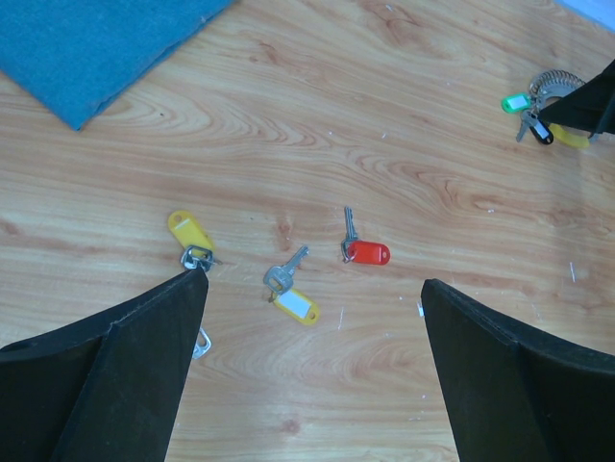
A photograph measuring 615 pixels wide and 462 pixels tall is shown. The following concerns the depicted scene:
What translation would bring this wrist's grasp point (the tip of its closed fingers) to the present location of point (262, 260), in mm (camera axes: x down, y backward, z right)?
(5, -190, -45)

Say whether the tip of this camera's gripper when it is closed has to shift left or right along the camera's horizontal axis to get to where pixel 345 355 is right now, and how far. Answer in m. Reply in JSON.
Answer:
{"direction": "right", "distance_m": 0.031}

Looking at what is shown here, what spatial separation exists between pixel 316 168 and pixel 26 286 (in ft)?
0.843

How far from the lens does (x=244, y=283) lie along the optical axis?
330 millimetres

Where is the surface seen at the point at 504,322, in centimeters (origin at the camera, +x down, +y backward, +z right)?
(2.3, -9.5, 4.9)

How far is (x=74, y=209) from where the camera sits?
0.288 m

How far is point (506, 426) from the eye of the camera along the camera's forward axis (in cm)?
8.2

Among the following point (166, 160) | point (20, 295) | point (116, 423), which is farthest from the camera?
point (166, 160)

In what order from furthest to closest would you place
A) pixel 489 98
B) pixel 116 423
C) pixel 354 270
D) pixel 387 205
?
pixel 489 98 → pixel 387 205 → pixel 354 270 → pixel 116 423

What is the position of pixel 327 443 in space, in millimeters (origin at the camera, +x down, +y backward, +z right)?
(189, -338, 12)

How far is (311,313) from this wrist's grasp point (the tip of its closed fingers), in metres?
0.206

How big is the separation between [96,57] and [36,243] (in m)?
0.151

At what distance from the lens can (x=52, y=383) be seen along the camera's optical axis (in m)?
0.064

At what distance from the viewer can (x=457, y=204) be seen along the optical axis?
43.5 cm

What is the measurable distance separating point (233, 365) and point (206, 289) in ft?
0.611

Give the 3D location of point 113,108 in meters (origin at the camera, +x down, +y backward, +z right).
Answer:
(-0.105, -0.309, -0.166)

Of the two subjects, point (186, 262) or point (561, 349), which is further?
point (186, 262)

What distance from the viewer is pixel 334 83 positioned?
0.395m

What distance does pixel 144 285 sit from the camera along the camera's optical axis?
300mm

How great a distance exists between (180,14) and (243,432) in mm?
360

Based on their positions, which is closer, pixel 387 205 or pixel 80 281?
pixel 80 281

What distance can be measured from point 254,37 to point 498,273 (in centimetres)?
37.6

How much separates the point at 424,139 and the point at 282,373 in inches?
11.65

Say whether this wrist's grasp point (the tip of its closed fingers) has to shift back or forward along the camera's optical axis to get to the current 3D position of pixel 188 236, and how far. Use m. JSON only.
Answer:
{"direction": "forward", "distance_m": 0.166}

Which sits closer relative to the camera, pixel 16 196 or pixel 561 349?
pixel 561 349

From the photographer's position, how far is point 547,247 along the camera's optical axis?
48.3 cm

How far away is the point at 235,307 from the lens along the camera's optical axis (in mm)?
324
